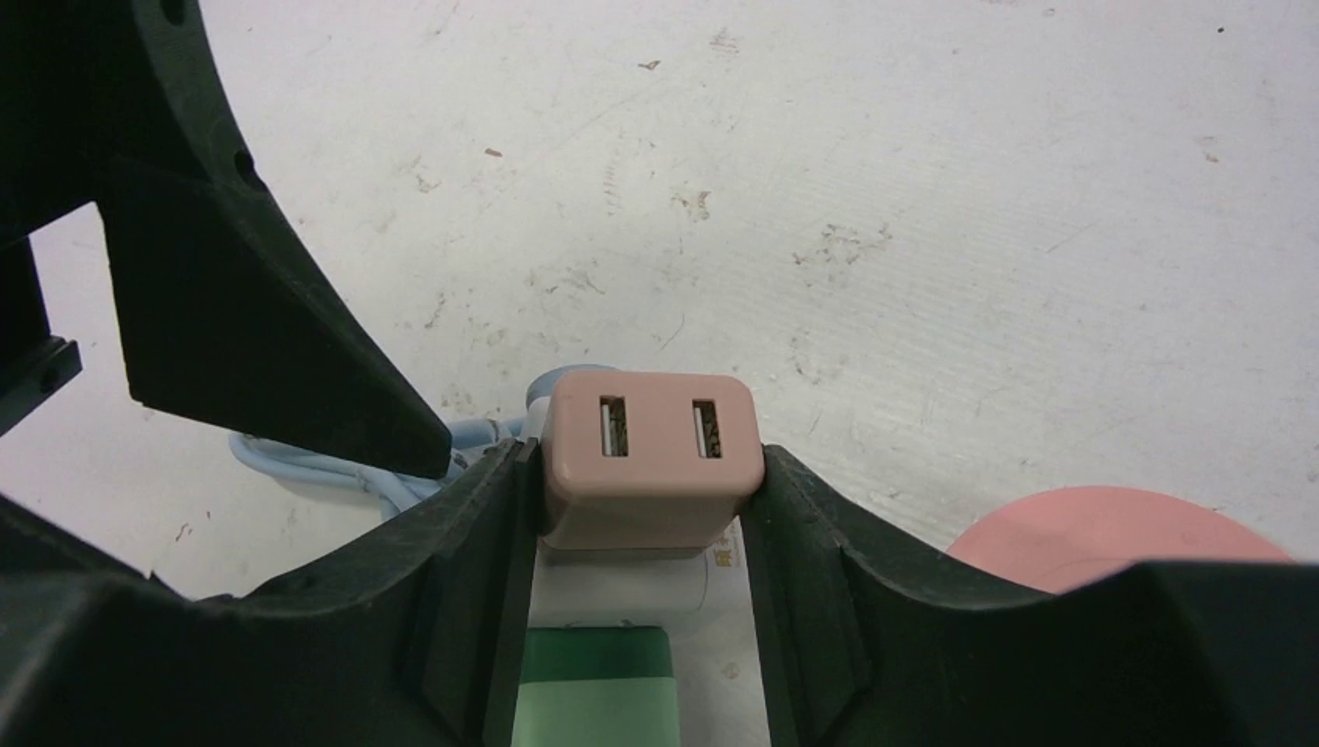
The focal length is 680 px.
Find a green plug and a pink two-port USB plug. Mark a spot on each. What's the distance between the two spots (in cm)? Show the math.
Green plug: at (591, 685), depth ≈ 16.2 cm
Pink two-port USB plug: at (650, 452), depth ≈ 12.2 cm
Offset across the image ≈ 6.3 cm
Depth offset = 16.2 - 12.2 = 4.0 cm
Distance = √(offset across the image² + depth offset²) = √(6.3² + 4.0²) = 7.5 cm
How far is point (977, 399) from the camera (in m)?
0.225
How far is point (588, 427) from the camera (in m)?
0.122
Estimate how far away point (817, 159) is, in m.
0.285
